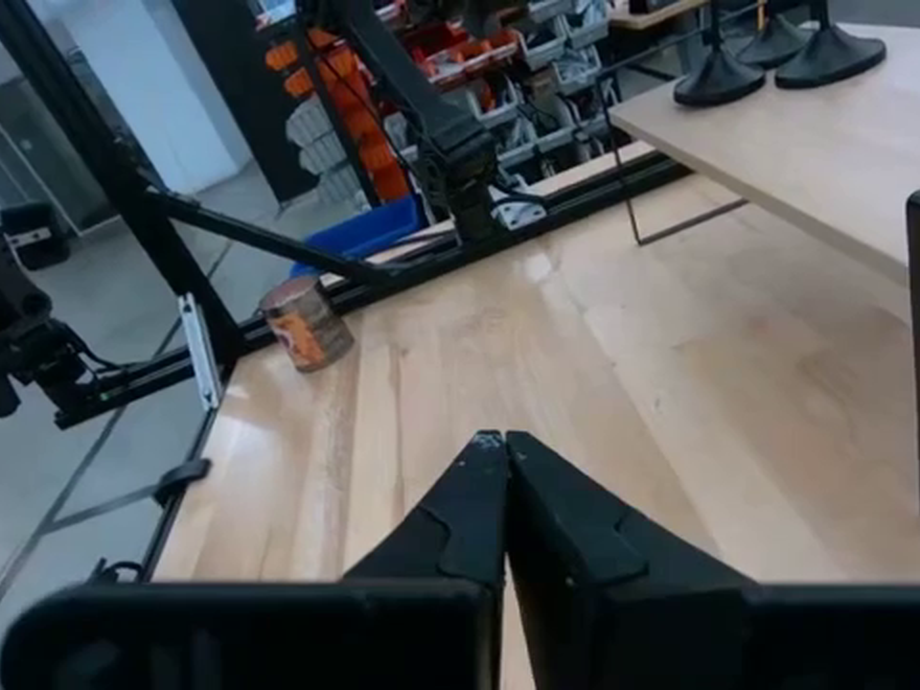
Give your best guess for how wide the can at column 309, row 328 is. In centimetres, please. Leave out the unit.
6.9
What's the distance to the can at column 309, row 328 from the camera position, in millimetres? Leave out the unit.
690
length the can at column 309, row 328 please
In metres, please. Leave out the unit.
0.104
